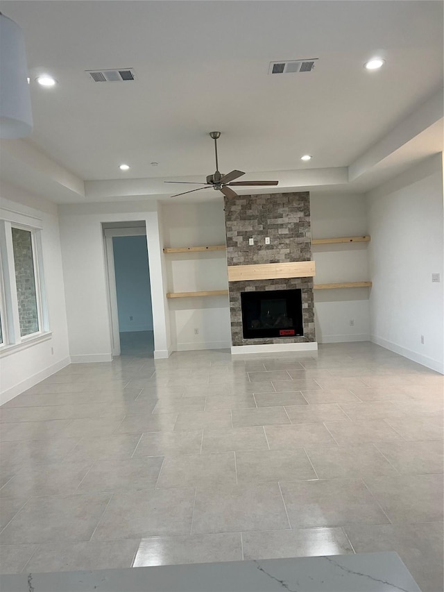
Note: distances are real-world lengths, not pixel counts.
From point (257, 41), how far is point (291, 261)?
488 centimetres

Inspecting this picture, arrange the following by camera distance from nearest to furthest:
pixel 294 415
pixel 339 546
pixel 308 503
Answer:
pixel 339 546, pixel 308 503, pixel 294 415

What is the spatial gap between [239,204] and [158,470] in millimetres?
5267

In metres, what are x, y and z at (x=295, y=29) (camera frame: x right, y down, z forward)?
(0.46, -1.66, 2.68)

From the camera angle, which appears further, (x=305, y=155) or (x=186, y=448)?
(x=305, y=155)

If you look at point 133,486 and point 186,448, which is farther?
point 186,448

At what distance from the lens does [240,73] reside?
3342 mm

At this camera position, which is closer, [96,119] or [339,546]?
[339,546]

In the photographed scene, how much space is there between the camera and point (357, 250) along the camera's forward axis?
26.3 ft

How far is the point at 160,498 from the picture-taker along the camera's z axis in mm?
2727

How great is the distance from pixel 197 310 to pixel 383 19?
6036mm

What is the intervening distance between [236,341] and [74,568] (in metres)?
5.58

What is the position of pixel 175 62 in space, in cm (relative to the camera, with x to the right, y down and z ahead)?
(-33, -163, 300)

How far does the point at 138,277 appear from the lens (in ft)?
36.1

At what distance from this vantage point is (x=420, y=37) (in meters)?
2.91

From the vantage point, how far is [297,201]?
745 centimetres

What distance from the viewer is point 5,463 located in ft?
11.2

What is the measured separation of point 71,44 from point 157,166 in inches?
134

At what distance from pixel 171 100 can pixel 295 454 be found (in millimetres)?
3149

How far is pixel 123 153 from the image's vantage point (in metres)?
5.42

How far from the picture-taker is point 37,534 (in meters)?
2.40

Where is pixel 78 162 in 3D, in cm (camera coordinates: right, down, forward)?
(-191, -177, 573)

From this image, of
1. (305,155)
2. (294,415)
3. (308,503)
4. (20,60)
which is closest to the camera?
(20,60)
